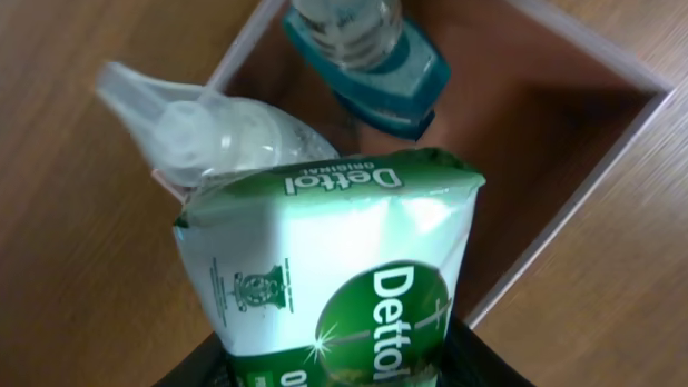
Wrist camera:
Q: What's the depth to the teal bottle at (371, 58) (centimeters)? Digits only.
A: 13.0
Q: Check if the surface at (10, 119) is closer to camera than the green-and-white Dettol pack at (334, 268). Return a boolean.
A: False
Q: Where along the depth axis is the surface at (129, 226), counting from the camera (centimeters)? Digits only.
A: 32.4
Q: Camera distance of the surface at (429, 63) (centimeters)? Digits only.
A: 14.0
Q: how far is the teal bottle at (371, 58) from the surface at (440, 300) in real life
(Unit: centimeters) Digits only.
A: 9.4
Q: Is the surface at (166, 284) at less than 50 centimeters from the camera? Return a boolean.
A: True
